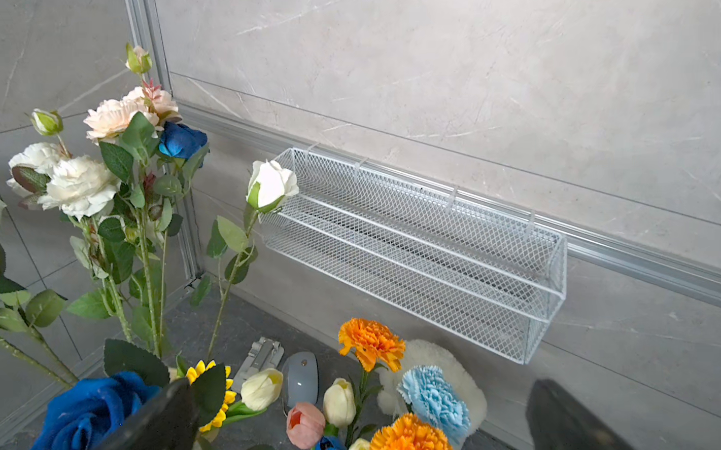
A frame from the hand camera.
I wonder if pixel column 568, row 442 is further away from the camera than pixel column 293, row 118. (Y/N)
N
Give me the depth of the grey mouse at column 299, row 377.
The camera depth at the grey mouse at column 299, row 377 is 61.5 centimetres.
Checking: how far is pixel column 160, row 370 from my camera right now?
The depth of pixel column 160, row 370 is 23.6 centimetres.
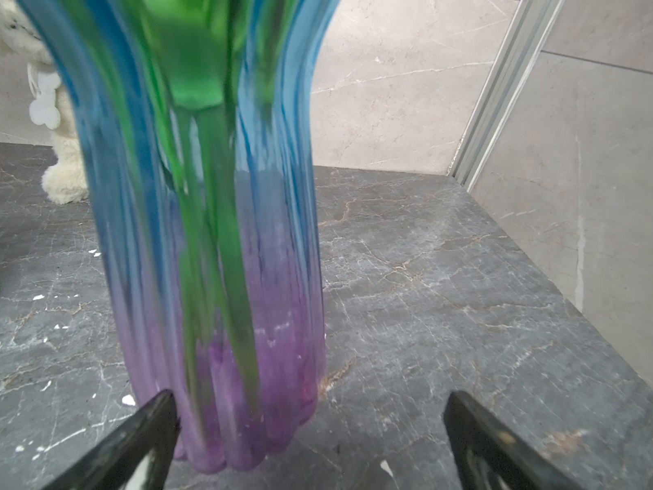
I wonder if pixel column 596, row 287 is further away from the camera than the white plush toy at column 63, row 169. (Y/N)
Y
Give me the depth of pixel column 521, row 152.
The camera depth at pixel column 521, row 152 is 41.2 centimetres.
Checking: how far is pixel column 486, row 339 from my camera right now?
The depth of pixel column 486, row 339 is 23.9 centimetres.
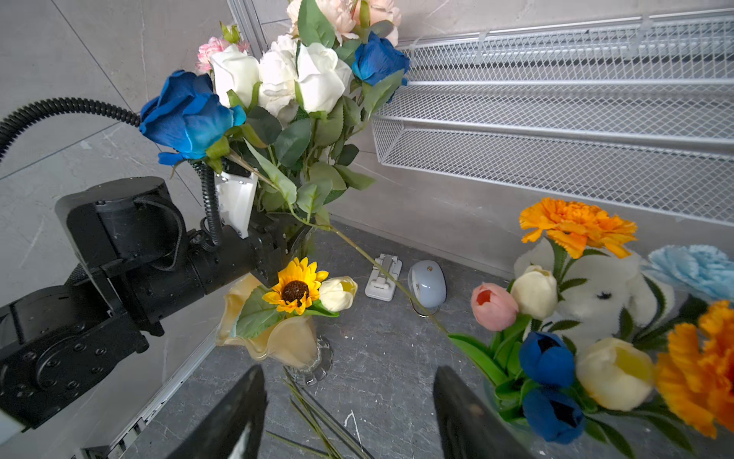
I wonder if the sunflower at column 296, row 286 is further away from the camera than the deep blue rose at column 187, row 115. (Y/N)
Y
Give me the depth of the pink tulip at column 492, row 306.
The camera depth at the pink tulip at column 492, row 306 is 21.1 centimetres.
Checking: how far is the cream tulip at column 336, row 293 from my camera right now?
The depth of the cream tulip at column 336, row 293 is 26.8 centimetres.
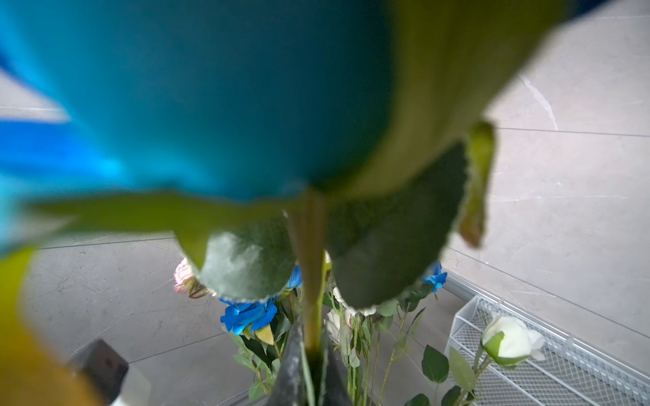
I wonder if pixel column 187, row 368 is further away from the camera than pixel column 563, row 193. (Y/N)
Y
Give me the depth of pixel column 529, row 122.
The camera depth at pixel column 529, row 122 is 41.3 centimetres.
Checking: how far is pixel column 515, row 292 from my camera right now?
The depth of pixel column 515, row 292 is 43.3 centimetres.
